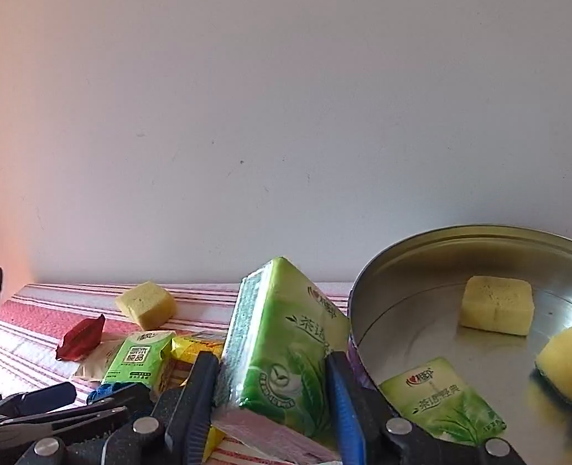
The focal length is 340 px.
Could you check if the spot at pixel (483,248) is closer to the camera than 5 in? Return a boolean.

false

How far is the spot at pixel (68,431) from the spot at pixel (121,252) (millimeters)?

Straight line: 341 mm.

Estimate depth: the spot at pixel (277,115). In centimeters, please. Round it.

I'd estimate 31 cm.

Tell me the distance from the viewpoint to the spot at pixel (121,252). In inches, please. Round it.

Roughly 17 in from the viewpoint.

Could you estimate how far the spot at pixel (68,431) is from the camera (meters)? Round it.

Close to 0.11 m.

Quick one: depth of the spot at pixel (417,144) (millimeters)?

Its depth is about 289 mm.

